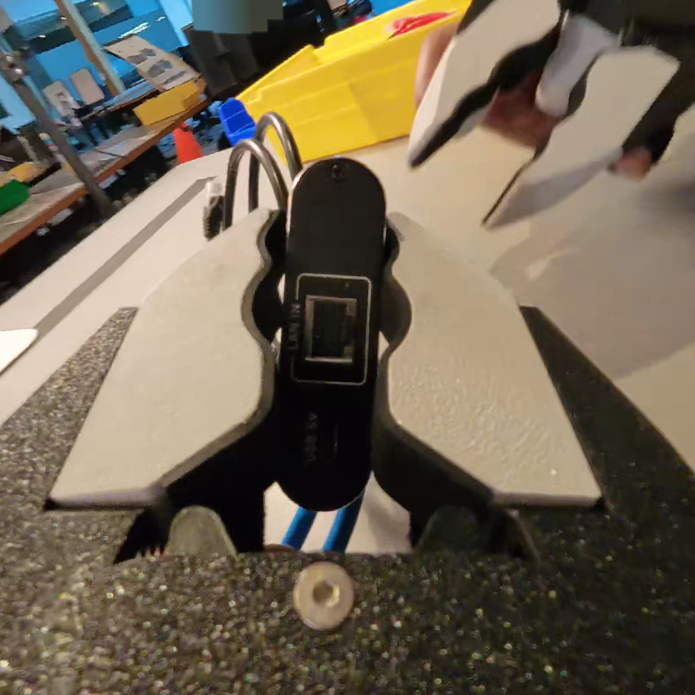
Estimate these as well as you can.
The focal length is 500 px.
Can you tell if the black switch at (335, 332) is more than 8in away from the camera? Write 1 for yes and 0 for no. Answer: 0
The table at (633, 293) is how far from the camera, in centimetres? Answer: Roughly 24.6cm.
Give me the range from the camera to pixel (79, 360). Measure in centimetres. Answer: 8.2cm or so.
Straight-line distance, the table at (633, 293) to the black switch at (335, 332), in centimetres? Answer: The distance is about 19.8cm.
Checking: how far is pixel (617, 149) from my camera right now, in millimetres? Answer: 180mm or so.
